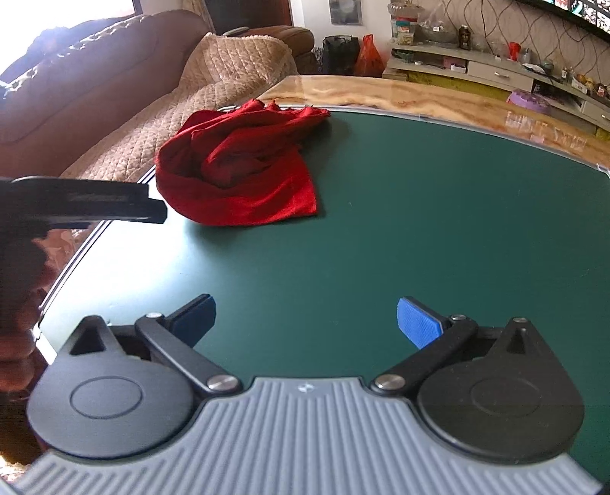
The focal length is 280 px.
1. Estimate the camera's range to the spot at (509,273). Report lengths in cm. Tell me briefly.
From where the picture was taken, the spot at (509,273) is about 23.7 cm away.
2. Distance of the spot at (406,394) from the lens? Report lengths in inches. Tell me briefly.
Seen from the camera, the spot at (406,394) lies at a depth of 2.2 in.
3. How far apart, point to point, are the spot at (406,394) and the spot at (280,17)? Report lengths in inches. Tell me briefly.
The spot at (280,17) lies at a distance from the spot at (406,394) of about 106.9 in.
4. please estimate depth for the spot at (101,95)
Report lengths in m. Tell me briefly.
Relative to the camera, the spot at (101,95) sits at a depth of 0.939 m.
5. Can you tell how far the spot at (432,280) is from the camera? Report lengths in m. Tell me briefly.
The range from the camera to the spot at (432,280) is 0.246 m.
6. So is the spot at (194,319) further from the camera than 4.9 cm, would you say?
Yes
